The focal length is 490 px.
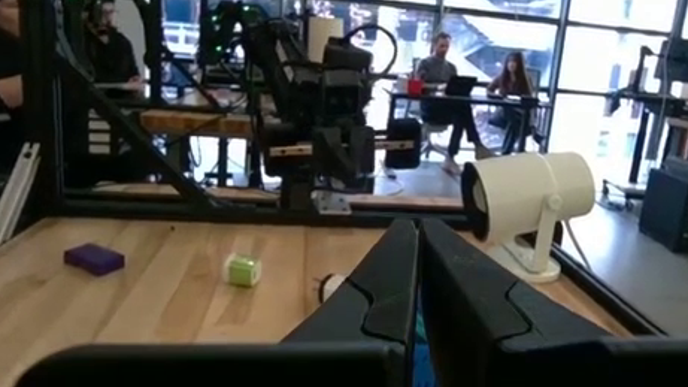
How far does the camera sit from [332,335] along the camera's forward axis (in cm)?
6.1

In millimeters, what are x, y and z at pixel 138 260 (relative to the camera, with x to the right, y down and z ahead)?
(-251, 81, 621)

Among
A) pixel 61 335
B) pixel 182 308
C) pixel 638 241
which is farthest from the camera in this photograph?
pixel 638 241

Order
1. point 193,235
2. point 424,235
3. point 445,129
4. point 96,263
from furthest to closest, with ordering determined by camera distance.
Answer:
point 445,129
point 193,235
point 96,263
point 424,235

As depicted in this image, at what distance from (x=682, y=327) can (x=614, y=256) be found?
0.80 m

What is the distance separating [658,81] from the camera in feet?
10.98

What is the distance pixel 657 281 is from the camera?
2.54 meters

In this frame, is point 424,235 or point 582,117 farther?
point 582,117

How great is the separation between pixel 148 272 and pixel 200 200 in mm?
190

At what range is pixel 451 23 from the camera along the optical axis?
4229 mm

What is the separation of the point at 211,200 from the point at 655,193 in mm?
3309

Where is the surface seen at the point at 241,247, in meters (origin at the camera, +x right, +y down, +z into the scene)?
(-0.138, 0.072, 0.680)

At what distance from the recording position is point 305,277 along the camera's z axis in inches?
23.93

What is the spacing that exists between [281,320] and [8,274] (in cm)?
31.5

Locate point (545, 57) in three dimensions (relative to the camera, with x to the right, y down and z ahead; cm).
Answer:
(185.8, -125.0, 427.8)

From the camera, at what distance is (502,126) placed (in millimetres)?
4120

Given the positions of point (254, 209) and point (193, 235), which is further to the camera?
point (254, 209)

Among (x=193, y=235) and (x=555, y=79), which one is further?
(x=555, y=79)

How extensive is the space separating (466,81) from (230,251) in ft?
12.08

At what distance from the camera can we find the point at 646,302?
230.0cm

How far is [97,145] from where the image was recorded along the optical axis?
1819 millimetres

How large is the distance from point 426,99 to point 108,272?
3570mm

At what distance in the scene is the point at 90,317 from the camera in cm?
49.7
